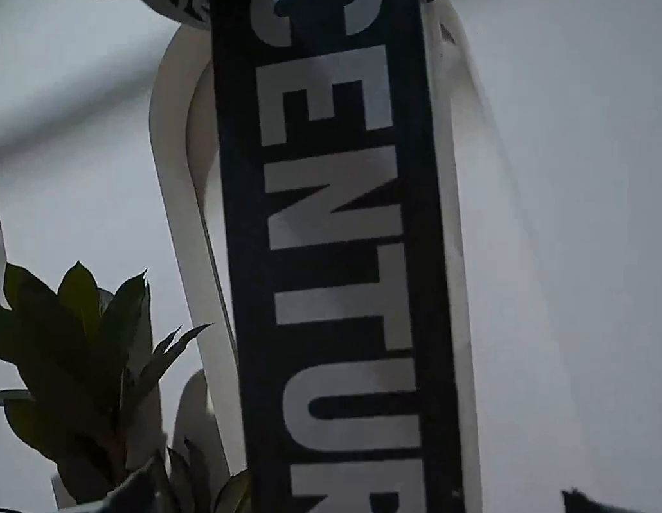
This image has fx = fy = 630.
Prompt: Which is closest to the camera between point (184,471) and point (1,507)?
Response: point (184,471)

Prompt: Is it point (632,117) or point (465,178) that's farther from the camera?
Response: point (465,178)

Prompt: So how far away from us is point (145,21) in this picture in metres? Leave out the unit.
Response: 1.66

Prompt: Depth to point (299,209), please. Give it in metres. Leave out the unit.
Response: 0.13

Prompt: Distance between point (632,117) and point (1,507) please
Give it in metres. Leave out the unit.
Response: 1.98

